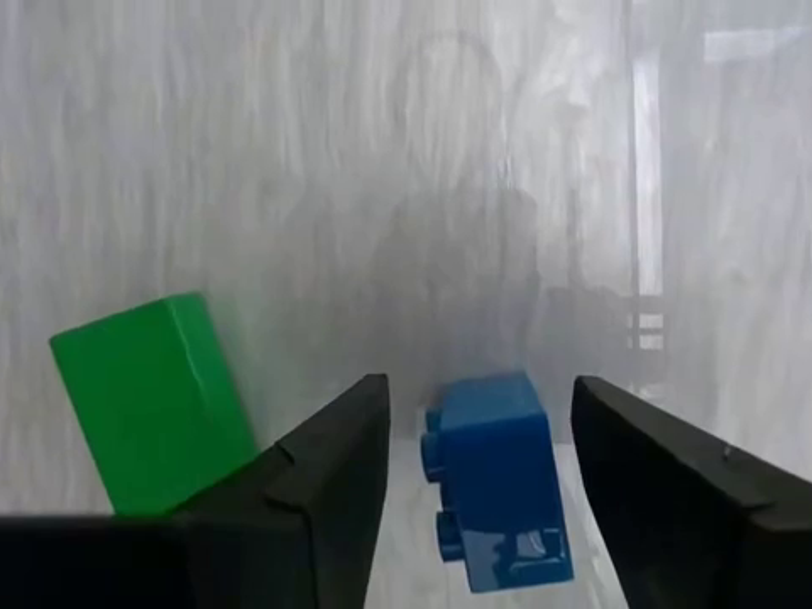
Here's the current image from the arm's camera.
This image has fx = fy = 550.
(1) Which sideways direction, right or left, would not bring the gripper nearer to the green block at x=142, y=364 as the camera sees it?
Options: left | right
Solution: right
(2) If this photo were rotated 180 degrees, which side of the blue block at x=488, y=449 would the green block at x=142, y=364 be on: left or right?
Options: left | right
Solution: right
